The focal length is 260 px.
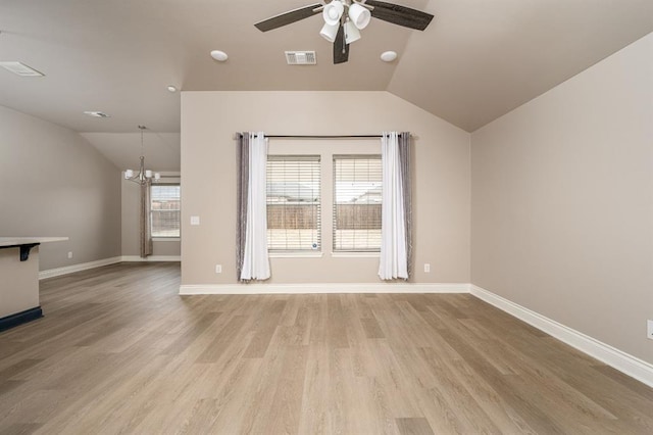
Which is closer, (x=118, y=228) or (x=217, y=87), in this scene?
(x=217, y=87)

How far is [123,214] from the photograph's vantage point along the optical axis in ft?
22.9

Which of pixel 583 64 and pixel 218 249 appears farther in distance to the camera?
pixel 218 249

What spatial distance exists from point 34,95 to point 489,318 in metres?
7.25

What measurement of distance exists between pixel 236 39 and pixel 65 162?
5.31 metres

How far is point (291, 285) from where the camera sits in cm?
394

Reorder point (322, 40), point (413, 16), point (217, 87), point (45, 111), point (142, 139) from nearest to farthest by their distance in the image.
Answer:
point (413, 16), point (322, 40), point (217, 87), point (45, 111), point (142, 139)

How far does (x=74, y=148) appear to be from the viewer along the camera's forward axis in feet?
18.6

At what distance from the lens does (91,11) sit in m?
2.42

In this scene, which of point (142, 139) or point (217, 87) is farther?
point (142, 139)

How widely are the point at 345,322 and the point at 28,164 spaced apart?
6437 millimetres

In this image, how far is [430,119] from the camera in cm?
395

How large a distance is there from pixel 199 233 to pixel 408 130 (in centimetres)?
354

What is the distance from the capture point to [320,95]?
155 inches

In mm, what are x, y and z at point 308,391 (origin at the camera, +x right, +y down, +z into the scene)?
(-119, 1161, 1725)

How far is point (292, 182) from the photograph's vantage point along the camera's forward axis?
409cm

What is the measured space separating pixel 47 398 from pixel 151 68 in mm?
3531

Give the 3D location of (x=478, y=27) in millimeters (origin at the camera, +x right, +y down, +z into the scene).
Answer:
(1330, -1670, 2268)

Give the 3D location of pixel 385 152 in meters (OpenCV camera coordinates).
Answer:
(0.88, -0.98, 3.89)

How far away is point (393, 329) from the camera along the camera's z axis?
8.80 feet

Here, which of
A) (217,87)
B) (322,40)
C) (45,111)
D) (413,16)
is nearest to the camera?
(413,16)

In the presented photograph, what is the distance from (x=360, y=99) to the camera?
394 cm

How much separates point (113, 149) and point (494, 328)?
8231 mm
